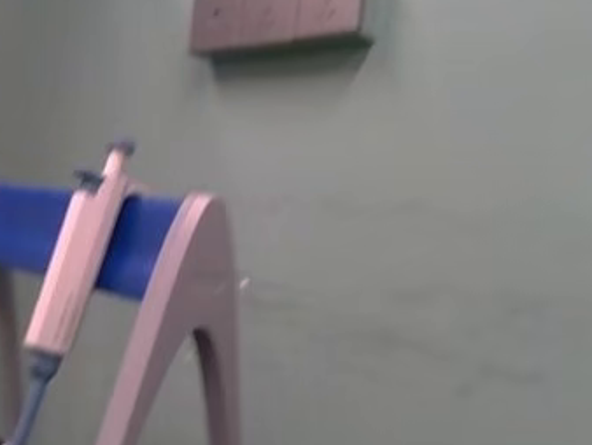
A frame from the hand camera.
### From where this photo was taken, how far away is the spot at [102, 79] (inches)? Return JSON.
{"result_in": 43.1}

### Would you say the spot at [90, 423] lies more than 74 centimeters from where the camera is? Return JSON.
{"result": true}

